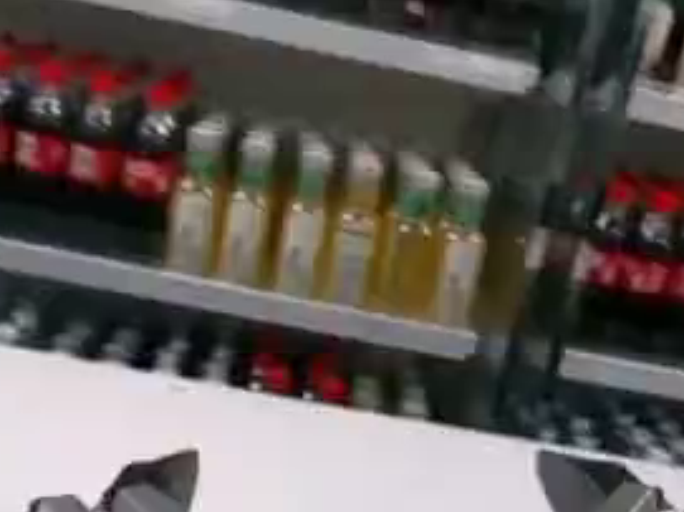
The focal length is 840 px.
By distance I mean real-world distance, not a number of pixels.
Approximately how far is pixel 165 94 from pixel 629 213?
642mm

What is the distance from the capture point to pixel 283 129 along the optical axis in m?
1.233

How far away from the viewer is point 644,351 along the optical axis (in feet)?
3.844

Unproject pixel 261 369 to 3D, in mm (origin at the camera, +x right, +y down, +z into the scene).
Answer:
(-113, 158, 1159)

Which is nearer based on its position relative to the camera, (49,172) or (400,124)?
(49,172)

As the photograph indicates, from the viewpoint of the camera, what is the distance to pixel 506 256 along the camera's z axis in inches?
42.29

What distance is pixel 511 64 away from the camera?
106.8cm

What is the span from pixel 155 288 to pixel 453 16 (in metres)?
0.534

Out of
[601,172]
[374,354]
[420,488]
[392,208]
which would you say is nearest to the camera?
[420,488]

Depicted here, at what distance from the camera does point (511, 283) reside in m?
1.056

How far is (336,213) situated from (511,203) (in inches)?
9.01

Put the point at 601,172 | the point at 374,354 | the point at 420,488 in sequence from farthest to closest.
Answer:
the point at 374,354 → the point at 601,172 → the point at 420,488

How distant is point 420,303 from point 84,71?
0.543m

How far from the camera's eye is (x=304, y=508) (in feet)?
1.500

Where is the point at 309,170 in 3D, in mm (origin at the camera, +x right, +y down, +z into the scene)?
(-44, -112, 1096)

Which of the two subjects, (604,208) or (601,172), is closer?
(601,172)

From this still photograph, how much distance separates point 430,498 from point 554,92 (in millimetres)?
669

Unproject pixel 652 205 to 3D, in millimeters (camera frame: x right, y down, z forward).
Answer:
(424, -69, 1148)

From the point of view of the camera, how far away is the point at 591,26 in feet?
3.177

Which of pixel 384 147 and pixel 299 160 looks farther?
pixel 384 147

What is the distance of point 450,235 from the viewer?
1.123 meters

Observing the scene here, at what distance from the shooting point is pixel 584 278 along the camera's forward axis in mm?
1026

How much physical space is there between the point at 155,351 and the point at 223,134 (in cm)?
34.0
